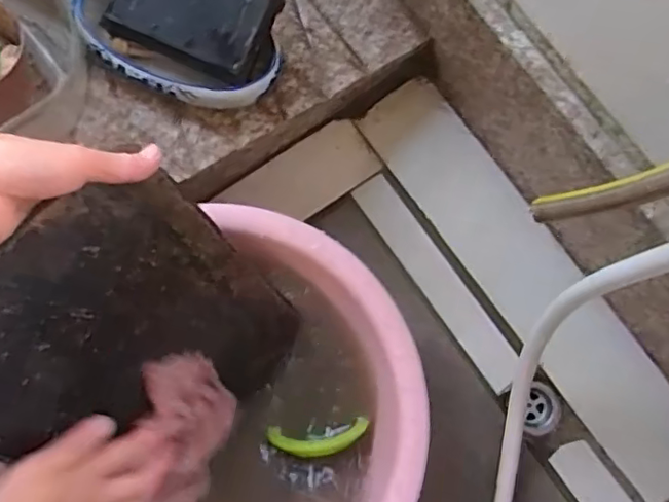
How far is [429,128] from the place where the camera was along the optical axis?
654mm

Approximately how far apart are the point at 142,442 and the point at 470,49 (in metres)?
0.435

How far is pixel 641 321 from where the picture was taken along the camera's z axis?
0.582 metres

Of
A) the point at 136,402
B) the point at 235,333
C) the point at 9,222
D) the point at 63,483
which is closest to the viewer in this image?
the point at 9,222

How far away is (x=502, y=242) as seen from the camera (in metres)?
0.642

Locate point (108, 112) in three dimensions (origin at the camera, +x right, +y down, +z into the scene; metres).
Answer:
(-0.202, -0.123, 0.539)

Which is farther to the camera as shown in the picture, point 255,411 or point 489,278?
point 489,278

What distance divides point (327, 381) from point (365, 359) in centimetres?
4.8

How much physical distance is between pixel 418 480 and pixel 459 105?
38.0 centimetres

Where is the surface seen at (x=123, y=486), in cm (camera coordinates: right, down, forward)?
(-16.1, 18.0, 46.2)

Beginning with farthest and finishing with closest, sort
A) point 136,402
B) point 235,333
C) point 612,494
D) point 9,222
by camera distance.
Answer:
point 612,494
point 235,333
point 136,402
point 9,222

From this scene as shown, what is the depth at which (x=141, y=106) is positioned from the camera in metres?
0.543

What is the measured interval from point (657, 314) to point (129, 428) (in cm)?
46.8

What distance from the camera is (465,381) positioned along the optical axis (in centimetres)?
60.0

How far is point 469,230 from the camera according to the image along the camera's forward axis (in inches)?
25.65

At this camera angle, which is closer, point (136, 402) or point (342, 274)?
point (136, 402)

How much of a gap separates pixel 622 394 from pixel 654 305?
0.107 metres

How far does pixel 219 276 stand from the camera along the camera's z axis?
1.577 feet

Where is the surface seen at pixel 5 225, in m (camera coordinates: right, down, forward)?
(-0.191, -0.015, 0.352)

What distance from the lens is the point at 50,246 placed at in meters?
0.384

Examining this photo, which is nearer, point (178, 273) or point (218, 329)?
point (178, 273)

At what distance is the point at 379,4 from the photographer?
0.606 m

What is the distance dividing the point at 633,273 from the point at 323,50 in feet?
1.149
